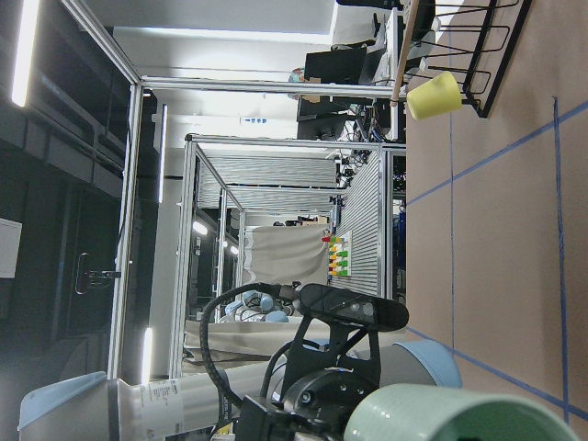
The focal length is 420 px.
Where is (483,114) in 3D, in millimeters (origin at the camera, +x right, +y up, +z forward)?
(374, 208, 842)

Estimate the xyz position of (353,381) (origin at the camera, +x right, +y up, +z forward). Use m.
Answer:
(0.042, -0.119, 0.310)

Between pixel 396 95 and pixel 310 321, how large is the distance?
26.45 inches

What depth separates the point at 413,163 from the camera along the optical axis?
1.333 meters

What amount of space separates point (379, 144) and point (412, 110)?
4.139ft

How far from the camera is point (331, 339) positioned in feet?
1.095

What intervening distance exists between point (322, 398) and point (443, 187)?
873 mm

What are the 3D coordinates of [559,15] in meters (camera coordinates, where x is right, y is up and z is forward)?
(0.384, 0.296, 0.612)

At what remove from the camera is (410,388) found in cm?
25.2

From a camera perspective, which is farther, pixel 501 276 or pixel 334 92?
pixel 334 92

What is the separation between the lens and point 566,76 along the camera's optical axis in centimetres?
59.7

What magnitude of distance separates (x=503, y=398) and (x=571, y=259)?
1.406 feet

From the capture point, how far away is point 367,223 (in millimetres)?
2318

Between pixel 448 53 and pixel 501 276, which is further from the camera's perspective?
pixel 448 53

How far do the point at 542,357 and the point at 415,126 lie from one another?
0.846 metres

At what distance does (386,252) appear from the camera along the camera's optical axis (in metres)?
2.030

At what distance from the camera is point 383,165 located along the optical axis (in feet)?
6.757

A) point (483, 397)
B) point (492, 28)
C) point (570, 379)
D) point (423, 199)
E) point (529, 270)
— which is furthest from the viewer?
point (423, 199)

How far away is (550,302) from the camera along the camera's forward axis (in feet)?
2.027

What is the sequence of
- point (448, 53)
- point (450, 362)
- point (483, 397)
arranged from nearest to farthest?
1. point (483, 397)
2. point (450, 362)
3. point (448, 53)

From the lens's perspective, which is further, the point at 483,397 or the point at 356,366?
the point at 356,366

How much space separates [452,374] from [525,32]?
23.61 inches

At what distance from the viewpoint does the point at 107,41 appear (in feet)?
3.763
